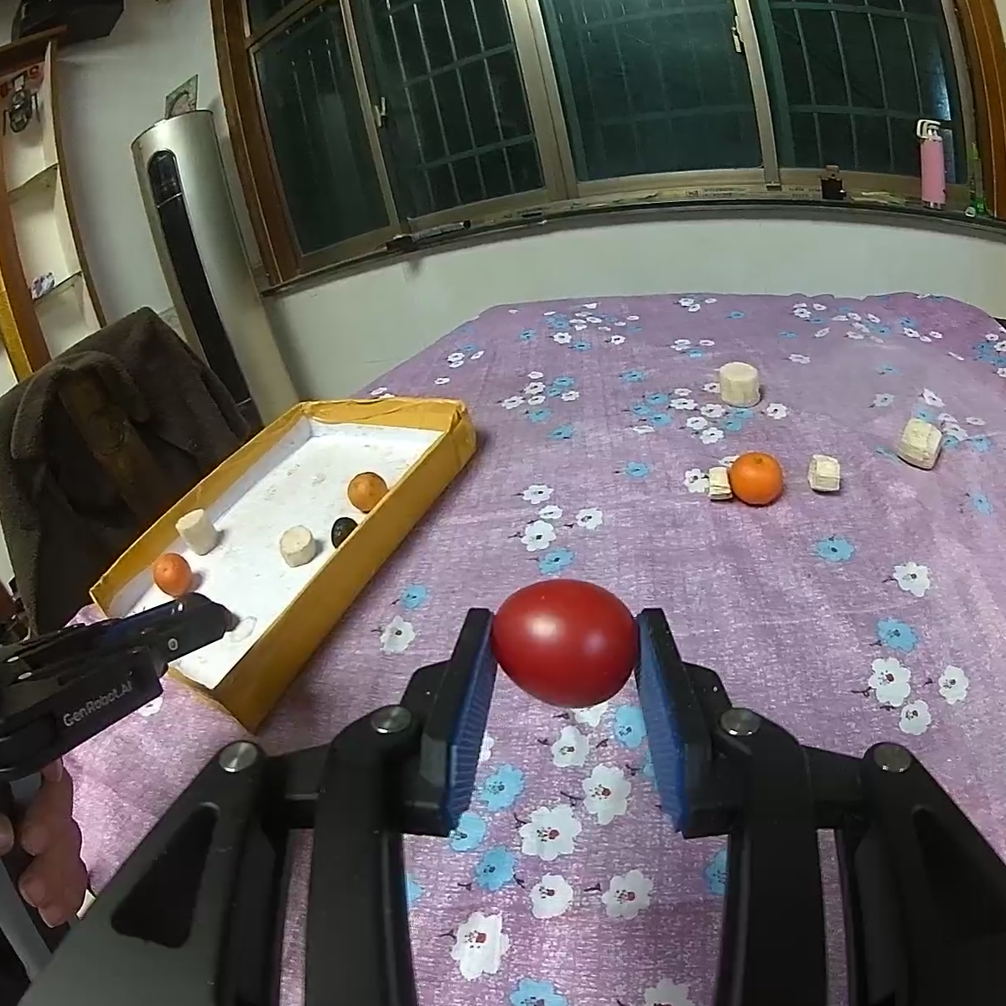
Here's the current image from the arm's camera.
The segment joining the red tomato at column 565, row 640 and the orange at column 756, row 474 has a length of 24 centimetres.
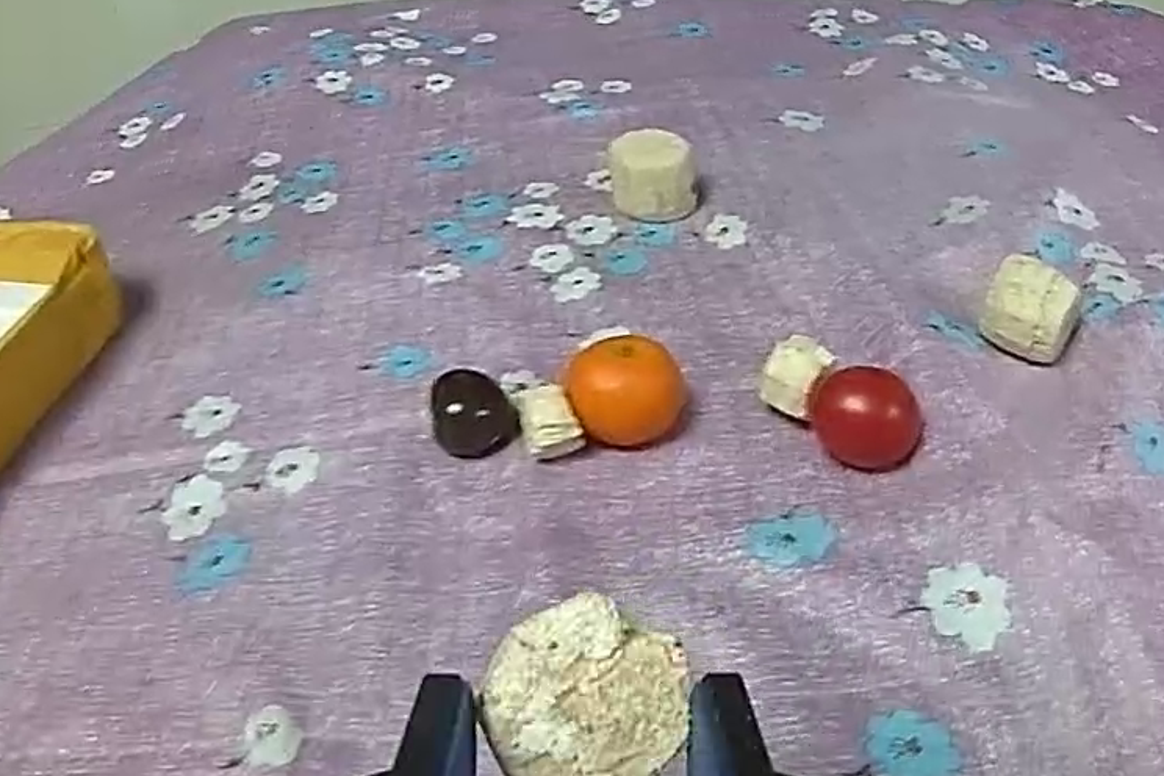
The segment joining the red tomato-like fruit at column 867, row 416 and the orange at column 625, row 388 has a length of 7 centimetres.
